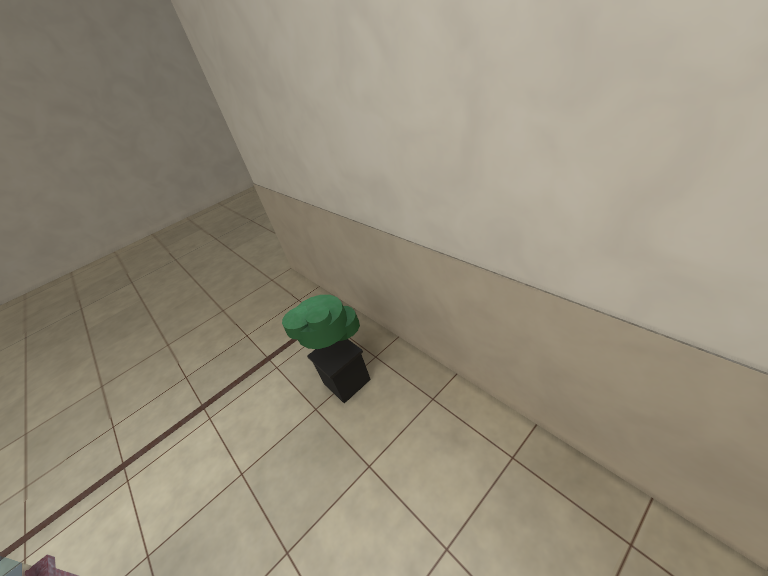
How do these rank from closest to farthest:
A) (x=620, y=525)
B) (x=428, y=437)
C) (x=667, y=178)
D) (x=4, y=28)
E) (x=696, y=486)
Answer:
1. (x=667, y=178)
2. (x=696, y=486)
3. (x=620, y=525)
4. (x=428, y=437)
5. (x=4, y=28)

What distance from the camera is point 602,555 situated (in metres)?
1.59

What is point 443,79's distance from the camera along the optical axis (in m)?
1.29

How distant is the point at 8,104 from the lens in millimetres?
4247

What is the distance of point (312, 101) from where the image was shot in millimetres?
1960

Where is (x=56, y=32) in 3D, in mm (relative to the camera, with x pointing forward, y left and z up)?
(4300, 4079, 3182)

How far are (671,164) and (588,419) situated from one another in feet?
4.29

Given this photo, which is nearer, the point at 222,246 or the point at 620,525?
the point at 620,525

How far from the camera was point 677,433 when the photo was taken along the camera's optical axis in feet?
4.58

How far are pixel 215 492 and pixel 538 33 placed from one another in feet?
9.15

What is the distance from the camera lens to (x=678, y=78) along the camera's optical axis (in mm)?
835

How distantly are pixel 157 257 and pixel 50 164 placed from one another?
1768 millimetres

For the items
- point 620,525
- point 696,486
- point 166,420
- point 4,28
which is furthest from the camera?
point 4,28

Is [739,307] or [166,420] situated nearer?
[739,307]

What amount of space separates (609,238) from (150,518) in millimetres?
2892

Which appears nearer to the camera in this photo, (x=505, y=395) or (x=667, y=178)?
(x=667, y=178)

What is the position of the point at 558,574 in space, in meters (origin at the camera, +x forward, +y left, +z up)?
(1.574, -0.796, -1.306)

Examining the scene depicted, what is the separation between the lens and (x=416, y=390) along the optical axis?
245.9cm

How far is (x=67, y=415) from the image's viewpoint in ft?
9.68

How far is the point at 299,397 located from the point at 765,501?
245.0 cm

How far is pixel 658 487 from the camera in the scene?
1648 mm

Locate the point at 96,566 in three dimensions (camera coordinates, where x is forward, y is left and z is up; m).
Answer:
(1.988, 1.655, -1.604)

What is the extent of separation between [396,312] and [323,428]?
3.201 ft
